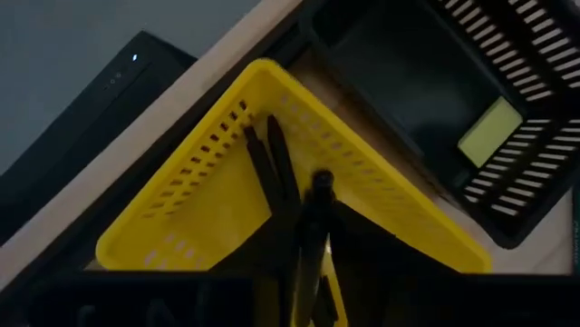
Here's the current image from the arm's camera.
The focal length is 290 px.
the pale green eraser range from camera: 18.9 centimeters
the black bin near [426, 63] vertical misalignment, end effector frame: up by 5.4 centimeters
the pale green eraser vert. offset from the gripper's centerline, wrist cam: up by 1.2 centimeters
hand lateral shift for the black pen: left by 0.2 centimeters
